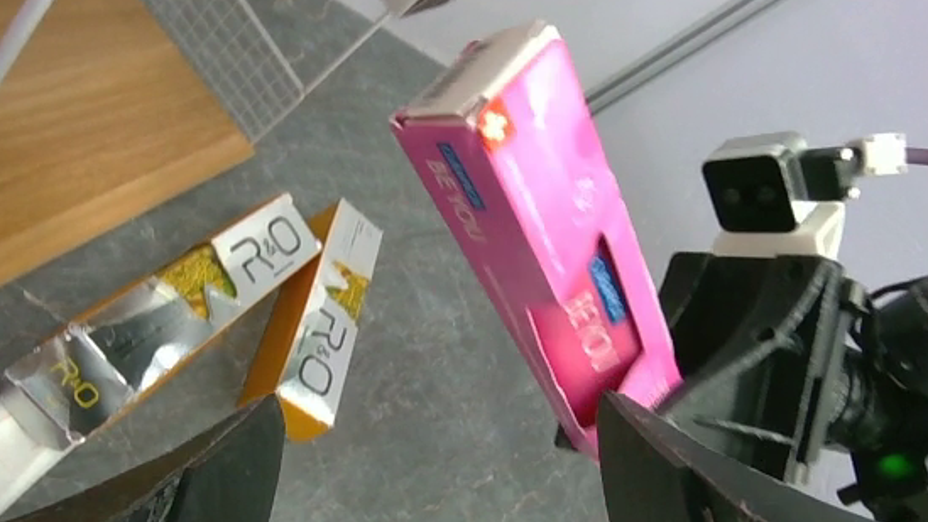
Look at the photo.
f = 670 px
Prompt: distance left right from fingers to the pink toothpaste box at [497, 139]?
Response: My estimate is 1.5cm right.

Prompt: What is the projected distance from the fingertips to the pink toothpaste box along the approach direction?
Response: Roughly 6.2cm ahead of the tips.

